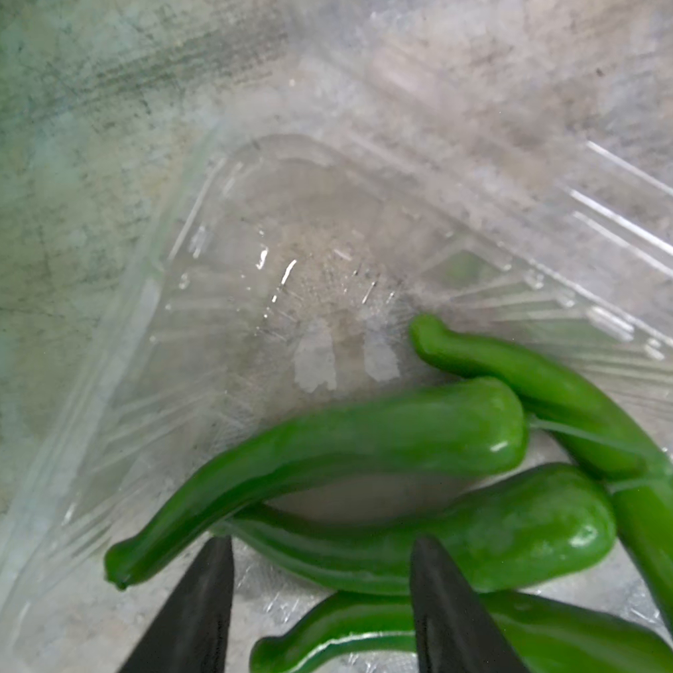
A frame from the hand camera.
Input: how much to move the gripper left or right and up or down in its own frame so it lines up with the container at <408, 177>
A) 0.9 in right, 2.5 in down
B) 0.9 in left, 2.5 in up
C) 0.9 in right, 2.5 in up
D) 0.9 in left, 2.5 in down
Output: C)
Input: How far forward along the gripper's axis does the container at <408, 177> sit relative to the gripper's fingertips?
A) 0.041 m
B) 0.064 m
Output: B)
